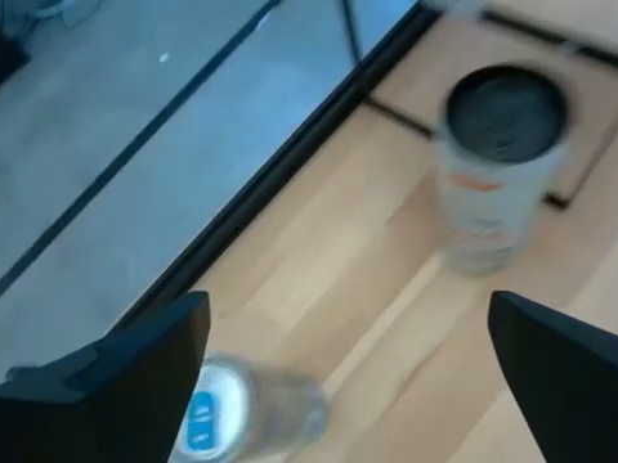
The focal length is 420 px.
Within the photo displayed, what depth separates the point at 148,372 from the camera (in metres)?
0.074

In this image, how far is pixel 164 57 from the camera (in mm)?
1963

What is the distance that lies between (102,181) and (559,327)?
193.8 centimetres

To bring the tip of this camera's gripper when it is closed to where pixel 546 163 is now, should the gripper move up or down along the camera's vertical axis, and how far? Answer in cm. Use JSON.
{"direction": "up", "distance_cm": 4.9}

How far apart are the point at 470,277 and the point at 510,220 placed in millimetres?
97

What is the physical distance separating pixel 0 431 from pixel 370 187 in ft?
1.095

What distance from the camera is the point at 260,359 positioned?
0.325m

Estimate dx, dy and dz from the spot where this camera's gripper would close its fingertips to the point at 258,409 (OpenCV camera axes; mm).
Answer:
(-33, 64, 87)

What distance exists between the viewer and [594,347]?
7.3 cm

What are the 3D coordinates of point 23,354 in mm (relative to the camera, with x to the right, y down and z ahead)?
(-1066, 460, 1529)

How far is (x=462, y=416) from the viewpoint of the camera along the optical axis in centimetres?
27.2

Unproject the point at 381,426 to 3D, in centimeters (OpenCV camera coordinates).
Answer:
(5.0, 13.4, 28.4)

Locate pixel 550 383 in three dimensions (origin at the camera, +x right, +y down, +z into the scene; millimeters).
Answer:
(47, 30, 81)

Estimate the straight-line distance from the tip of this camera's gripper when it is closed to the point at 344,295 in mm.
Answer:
221

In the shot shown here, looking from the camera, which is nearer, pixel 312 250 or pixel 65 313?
pixel 312 250

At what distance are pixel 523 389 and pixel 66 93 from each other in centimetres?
247.7

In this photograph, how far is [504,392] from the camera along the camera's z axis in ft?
0.891

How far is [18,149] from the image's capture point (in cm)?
202.1

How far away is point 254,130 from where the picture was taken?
159.7 centimetres

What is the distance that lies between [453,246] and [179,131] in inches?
64.73

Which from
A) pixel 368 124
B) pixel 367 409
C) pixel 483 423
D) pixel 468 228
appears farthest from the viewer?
pixel 368 124

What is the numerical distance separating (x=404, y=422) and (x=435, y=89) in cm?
28.4

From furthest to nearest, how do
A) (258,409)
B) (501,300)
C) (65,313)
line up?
(65,313), (258,409), (501,300)

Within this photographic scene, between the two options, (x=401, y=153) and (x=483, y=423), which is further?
(x=401, y=153)

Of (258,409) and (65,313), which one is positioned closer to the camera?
(258,409)

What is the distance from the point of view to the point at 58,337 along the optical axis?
1515 mm

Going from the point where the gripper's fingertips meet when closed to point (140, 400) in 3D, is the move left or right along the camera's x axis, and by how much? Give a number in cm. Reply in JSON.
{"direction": "left", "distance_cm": 3.8}
